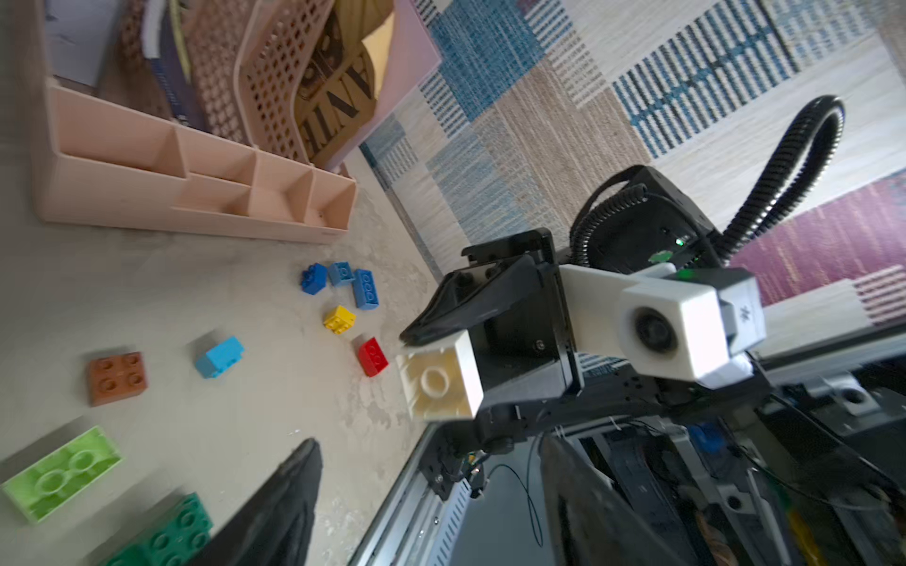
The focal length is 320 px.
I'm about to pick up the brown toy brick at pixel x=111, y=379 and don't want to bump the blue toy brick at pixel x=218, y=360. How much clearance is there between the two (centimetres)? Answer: 4.2 centimetres.
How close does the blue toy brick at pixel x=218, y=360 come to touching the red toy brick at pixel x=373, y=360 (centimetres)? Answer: 16.9 centimetres.
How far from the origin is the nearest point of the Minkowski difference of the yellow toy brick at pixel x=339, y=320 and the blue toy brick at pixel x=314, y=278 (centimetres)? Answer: 3.3 centimetres.
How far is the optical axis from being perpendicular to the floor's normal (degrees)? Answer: 26 deg.
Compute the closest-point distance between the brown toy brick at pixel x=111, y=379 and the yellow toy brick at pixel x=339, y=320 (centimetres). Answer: 20.2 centimetres.
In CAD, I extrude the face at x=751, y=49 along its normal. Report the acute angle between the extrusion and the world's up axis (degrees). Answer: 87 deg.
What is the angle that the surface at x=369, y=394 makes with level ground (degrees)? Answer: 0 deg.
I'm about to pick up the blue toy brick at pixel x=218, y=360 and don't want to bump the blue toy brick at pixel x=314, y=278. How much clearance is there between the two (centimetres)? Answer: 13.1 centimetres.
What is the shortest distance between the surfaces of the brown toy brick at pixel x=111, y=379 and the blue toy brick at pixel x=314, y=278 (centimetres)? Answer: 19.4 centimetres.
